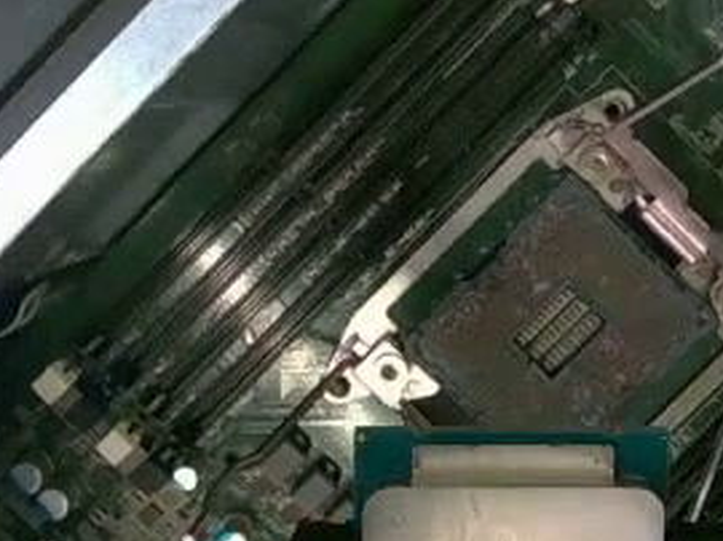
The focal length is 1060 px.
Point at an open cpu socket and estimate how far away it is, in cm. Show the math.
Position in the image: (560, 322)
Edge pixels: (555, 119), (706, 399)
Apparent span = √((706 - 555)² + (399 - 119)²) = 318 px
Real span ≈ 7.9 cm
Distance from the camera = focal length × real span / apparent span = 1060 × 7.9 / 318 = 26.3 cm
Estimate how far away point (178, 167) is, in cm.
25.5
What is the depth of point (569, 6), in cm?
25.0
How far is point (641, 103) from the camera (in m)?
0.26
